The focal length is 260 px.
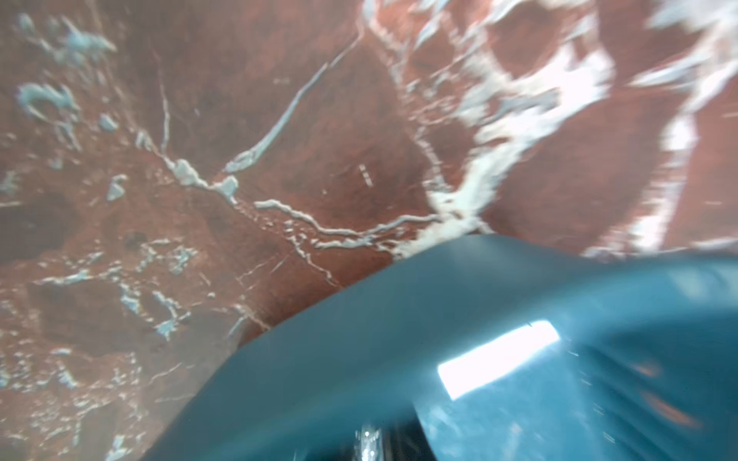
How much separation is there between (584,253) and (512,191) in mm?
44

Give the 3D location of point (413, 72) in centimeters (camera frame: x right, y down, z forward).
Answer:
(1.9, -6.1, 10.6)

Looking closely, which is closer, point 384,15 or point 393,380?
point 393,380

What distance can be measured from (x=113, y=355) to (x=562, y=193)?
228mm

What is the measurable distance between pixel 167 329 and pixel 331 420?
10.9 cm

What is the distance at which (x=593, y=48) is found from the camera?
0.104 m

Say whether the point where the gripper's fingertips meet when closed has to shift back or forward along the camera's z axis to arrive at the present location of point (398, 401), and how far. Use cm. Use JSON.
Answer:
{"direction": "back", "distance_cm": 2.8}

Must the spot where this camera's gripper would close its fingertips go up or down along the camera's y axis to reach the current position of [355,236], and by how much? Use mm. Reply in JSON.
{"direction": "up", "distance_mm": 47}

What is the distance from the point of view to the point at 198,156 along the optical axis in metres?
0.113

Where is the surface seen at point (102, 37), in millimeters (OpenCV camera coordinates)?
(-108, -73, 105)

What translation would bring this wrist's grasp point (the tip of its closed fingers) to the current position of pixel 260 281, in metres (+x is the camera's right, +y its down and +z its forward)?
(-0.052, -0.027, 0.028)

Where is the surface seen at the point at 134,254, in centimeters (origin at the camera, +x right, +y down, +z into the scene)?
(-11.0, 1.1, 12.1)

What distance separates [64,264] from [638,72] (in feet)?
0.874

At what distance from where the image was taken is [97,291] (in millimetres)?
124

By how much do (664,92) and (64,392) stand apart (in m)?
0.313

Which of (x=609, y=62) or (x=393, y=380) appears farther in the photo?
(x=609, y=62)

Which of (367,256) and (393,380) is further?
(367,256)

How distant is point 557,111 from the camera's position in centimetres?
10.9

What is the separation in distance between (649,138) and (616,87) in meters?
0.026

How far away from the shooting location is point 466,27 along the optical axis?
0.339ft

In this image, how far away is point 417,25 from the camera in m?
0.103

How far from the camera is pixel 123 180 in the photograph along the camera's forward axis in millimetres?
115

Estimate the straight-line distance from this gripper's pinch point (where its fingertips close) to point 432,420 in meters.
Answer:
0.068

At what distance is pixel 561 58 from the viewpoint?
0.105 meters

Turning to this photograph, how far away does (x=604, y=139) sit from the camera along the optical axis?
0.362 ft
